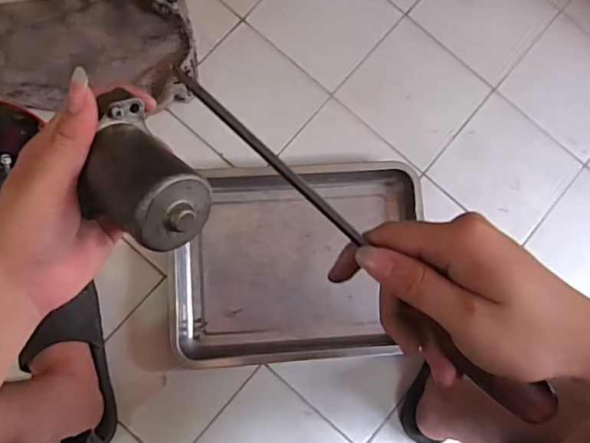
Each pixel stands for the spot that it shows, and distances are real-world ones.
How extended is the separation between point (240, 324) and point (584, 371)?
596 millimetres

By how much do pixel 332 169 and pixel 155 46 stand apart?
35.4 cm

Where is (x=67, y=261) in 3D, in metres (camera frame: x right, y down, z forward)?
(-0.139, 0.024, 0.321)

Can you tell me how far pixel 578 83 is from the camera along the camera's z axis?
91.1 centimetres

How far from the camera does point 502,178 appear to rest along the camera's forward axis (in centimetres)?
86.8

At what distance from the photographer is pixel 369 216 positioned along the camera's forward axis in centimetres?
84.3

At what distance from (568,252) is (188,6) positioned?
29.53 inches

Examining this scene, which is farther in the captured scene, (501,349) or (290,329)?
(290,329)

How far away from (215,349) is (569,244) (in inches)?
23.63

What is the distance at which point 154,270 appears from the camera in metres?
0.807

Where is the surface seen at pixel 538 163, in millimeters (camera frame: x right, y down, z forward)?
(402, -96, 872)

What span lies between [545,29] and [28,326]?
938 mm

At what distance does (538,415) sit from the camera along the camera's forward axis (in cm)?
30.8

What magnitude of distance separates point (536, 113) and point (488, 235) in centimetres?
72.8

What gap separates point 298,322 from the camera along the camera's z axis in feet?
2.646

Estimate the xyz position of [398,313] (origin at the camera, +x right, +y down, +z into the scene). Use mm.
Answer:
(62, 55, 315)

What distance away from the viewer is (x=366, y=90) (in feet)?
2.888

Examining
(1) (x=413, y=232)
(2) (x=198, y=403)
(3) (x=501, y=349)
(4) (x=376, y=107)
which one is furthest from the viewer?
(4) (x=376, y=107)

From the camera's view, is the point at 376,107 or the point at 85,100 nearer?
the point at 85,100

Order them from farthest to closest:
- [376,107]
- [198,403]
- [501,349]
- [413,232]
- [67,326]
[376,107] → [198,403] → [67,326] → [413,232] → [501,349]

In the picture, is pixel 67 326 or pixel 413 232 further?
pixel 67 326

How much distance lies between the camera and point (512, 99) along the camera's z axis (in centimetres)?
90.9

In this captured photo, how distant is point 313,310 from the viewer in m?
0.807
